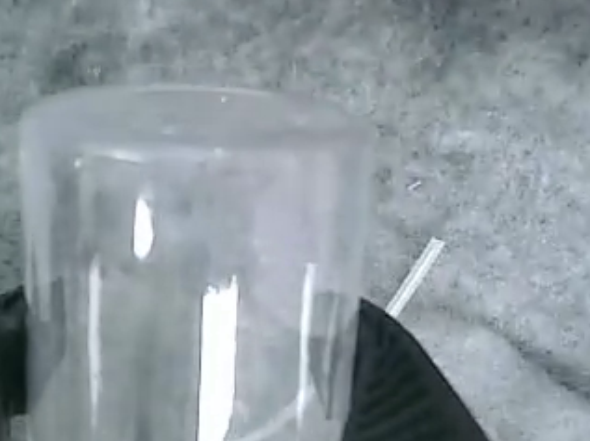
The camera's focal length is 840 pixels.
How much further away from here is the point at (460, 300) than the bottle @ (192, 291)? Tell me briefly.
Just about 2.9 inches.
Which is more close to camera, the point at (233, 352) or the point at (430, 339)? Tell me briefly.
That would be the point at (233, 352).
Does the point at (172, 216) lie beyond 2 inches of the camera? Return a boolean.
true
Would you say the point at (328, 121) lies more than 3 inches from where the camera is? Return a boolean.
true
